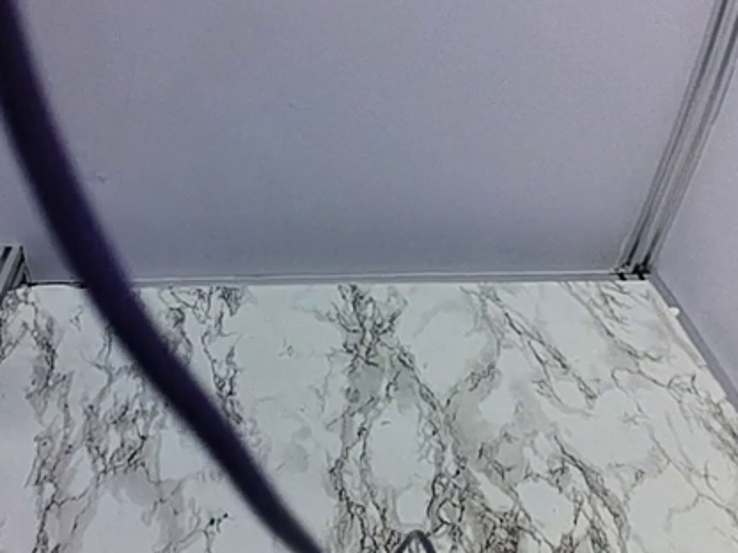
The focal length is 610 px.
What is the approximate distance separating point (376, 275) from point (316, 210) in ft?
0.37

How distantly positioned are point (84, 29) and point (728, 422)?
69.0 centimetres

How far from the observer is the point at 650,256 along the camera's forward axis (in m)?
0.71

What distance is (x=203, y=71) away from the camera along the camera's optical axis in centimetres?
51.1

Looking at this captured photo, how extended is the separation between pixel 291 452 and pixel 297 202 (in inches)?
10.61

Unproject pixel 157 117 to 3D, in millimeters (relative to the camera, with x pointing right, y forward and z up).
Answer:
(-195, 530, 147)

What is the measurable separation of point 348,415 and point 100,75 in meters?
0.37

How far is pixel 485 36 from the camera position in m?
0.53

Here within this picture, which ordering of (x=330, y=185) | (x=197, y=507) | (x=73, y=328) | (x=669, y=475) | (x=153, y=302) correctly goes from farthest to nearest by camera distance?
(x=330, y=185) → (x=153, y=302) → (x=73, y=328) → (x=669, y=475) → (x=197, y=507)

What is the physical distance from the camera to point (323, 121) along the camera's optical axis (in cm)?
56.2

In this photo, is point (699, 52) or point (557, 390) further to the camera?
point (699, 52)

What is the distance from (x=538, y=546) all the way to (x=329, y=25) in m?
0.45

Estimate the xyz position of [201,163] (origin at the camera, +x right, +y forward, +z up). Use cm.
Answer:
(-16.1, 56.9, 10.9)

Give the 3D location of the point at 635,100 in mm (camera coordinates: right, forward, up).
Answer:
(287, 600, 190)

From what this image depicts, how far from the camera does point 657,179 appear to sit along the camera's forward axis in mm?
665

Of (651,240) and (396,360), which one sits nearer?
(396,360)

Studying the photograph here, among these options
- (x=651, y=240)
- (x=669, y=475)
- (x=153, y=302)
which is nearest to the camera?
(x=669, y=475)

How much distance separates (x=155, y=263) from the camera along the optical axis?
62.6 cm

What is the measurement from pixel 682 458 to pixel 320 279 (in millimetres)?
386

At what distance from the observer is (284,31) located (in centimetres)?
50.2

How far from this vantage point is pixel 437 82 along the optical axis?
55.5 cm

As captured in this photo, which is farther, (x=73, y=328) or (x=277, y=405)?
(x=73, y=328)

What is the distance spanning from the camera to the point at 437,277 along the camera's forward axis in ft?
2.30
